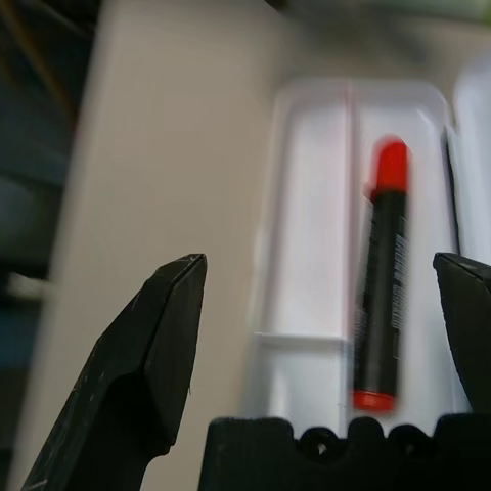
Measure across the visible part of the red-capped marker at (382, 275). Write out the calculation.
Actual size: about 1.5 cm
Edge pixels: (366, 274), (403, 277)
Size in the image = sqrt((403 - 366)^2 + (277 - 274)^2) = 37 px
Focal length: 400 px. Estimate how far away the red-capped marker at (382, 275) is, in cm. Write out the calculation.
Distance = focal length * actual size / size in the image = 400 * 1.5 / 37 = 16.2 cm
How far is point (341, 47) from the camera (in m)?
0.242
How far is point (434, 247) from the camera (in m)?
0.178
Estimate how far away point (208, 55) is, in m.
0.246
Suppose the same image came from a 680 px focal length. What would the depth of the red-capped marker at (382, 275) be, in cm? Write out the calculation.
Distance = focal length * actual size / size in the image = 680 * 1.5 / 37 = 27.6 cm
